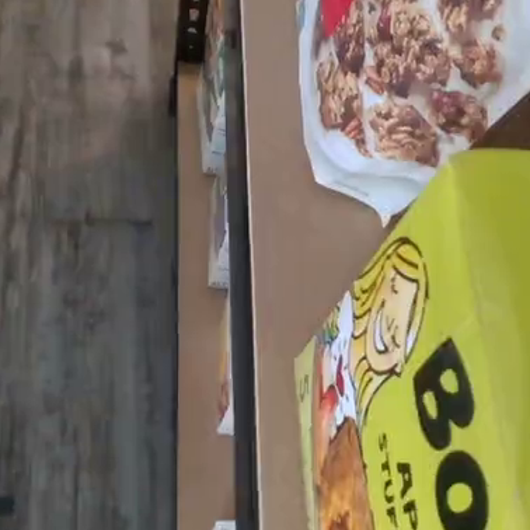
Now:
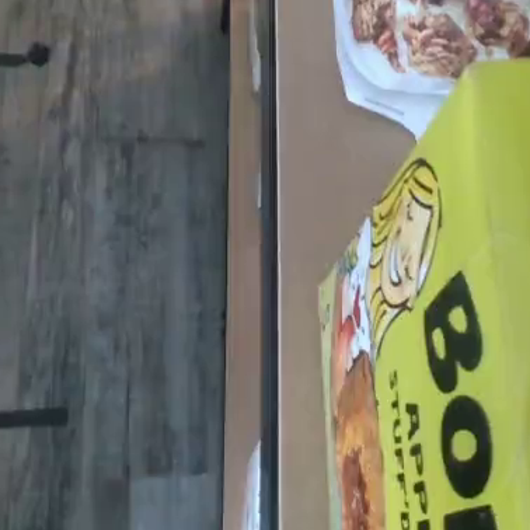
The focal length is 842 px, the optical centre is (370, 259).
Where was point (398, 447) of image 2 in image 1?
[390, 506]
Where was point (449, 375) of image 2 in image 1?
[442, 433]
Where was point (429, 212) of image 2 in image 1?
[415, 285]
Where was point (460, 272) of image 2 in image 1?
[450, 338]
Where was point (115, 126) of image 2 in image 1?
[62, 208]
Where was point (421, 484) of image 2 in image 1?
out of view
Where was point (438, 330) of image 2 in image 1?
[429, 392]
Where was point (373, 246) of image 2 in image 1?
[356, 318]
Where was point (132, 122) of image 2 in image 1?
[79, 204]
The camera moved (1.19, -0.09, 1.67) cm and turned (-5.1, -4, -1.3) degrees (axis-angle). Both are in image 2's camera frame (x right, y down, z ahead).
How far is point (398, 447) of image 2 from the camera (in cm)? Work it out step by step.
Same point in image 1: (390, 506)
Lens distortion: small
Corrected for the turn = (390, 506) rotated by (5.1, 4, 1.3) degrees = (443, 428)
Disparity in x = 443 − 398 = 45 px
Pixels from centre = 443 − 370 = 73 px
Depth = (focal length × move right − pixels from centre × move ahead) ÷ disparity = (842 × 1.19 − 73 × 1.67) ÷ 45 = (1001.98 − 121.91) ÷ 45 = 880.07 ÷ 45 = 19.6 cm
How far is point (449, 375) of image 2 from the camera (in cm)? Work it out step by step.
Same point in image 1: (442, 433)
Lens distortion: small
Corrected for the turn = (442, 433) rotated by (5.1, 4, 1.3) degrees = (497, 359)
Disparity in x = 497 − 449 = 48 px
Pixels from centre = 497 − 370 = 127 px
Depth = (focal length × move right − pixels from centre × move ahead) ÷ disparity = (842 × 1.19 − 127 × 1.67) ÷ 48 = (1001.98 − 212.09) ÷ 48 = 789.89 ÷ 48 = 16.5 cm
